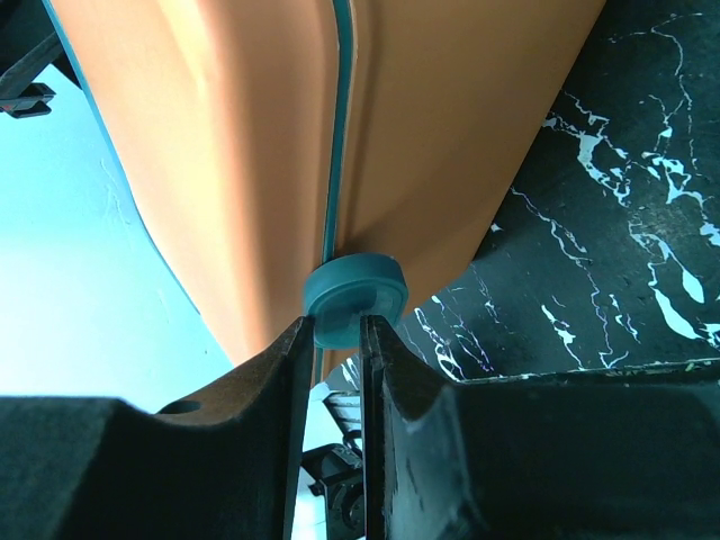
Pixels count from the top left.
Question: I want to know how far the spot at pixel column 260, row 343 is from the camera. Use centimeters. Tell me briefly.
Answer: About 16.3 cm from the camera.

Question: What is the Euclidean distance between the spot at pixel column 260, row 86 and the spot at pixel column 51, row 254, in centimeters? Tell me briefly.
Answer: roughly 71.0 cm

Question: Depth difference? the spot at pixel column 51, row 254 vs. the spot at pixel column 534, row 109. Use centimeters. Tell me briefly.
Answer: Around 47.0 cm deeper.

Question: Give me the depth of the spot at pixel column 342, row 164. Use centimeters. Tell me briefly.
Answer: It's about 11.3 cm away.

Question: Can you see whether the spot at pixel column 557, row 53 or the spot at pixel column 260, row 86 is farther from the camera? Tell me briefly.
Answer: The farther one is the spot at pixel column 557, row 53.

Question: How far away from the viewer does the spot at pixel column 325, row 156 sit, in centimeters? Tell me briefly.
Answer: I'd estimate 10.7 cm.

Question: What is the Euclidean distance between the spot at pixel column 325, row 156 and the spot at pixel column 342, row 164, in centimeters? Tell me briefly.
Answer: The distance is about 0.7 cm.

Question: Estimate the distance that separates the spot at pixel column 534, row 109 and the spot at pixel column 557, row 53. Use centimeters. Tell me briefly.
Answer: roughly 2.4 cm

